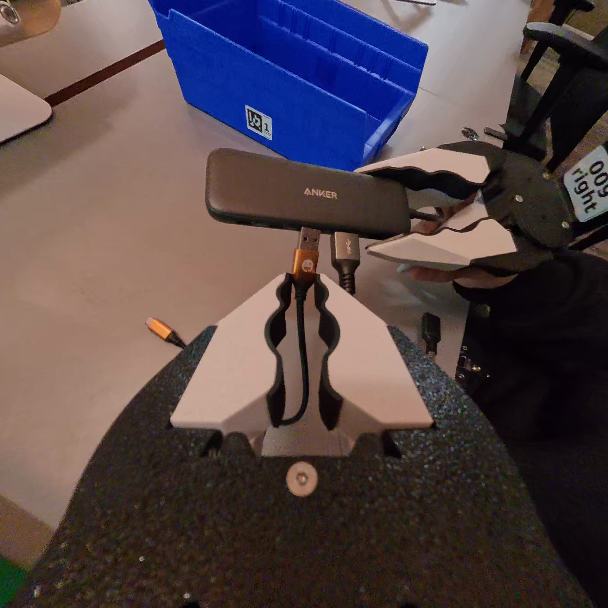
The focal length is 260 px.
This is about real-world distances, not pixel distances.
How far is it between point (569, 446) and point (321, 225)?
10.62 inches

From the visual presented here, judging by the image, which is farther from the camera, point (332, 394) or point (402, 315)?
point (402, 315)

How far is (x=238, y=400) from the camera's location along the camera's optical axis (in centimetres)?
6.9

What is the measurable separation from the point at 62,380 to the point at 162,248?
14.6cm

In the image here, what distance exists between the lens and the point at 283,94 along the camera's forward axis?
0.285 meters

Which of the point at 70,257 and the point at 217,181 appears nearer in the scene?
the point at 217,181

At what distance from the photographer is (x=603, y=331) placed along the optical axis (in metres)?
0.259

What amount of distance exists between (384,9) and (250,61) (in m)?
0.675

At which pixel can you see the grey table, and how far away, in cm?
[98, 230], 26.9 cm

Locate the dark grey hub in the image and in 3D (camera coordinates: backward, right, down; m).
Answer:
(306,194), at (-0.142, 0.001, -0.061)

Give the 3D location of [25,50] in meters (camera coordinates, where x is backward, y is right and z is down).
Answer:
(-0.361, -0.394, -0.359)

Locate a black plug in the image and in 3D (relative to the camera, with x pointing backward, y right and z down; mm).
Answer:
(430,329), at (-278, 138, 27)

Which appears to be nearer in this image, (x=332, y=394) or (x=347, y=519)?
(x=347, y=519)

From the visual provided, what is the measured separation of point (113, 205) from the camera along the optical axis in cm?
28.4

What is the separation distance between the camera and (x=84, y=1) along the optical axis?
0.434 m

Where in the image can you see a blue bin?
(296,72)

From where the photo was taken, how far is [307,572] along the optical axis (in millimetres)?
39

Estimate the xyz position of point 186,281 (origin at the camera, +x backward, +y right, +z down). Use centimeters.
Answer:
(-26.2, -12.1, -2.3)

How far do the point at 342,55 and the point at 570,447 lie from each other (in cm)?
55.7

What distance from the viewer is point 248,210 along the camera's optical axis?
0.431ft

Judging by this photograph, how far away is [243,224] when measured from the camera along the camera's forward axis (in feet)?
0.451
